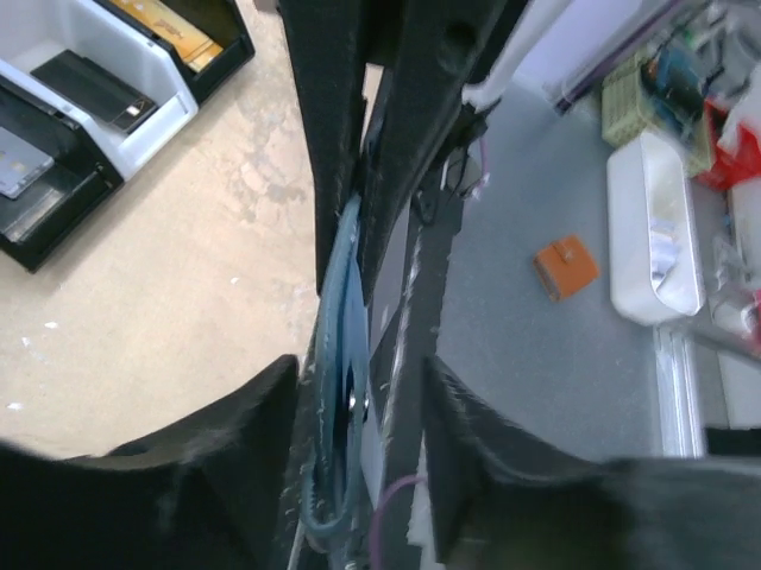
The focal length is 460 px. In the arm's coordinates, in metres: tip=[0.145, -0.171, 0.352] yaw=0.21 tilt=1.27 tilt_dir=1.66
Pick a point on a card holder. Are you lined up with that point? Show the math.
Card holder: at (339, 393)
Spot straight below the gripper: (240, 449)
Error right in the image ≈ -0.015 m (measured parallel to the ground, though from here the point appears right of the landing spot)
Error up in the image ≈ -0.015 m (measured parallel to the ground, though from here the point appears above the landing spot)
Image right, in the arm's axes = (cos(yaw), sin(yaw)) = (cos(0.21), sin(0.21)) = (0.978, 0.208)
Image up, in the arm's axes = (-sin(yaw), cos(yaw)) = (-0.208, 0.978)
Move = error right * image right + error up * image up = -0.015 * (0.978, 0.208) + (-0.015) * (-0.208, 0.978) = (-0.012, -0.018) m
Goal = tip + move = (0.145, -0.171) + (-0.012, -0.018) = (0.133, -0.189) m
Length of the move = sqrt((-0.012)^2 + (-0.018)^2) = 0.022 m
Lined up (within 0.02 m)? 0.022 >= 0.02, so no
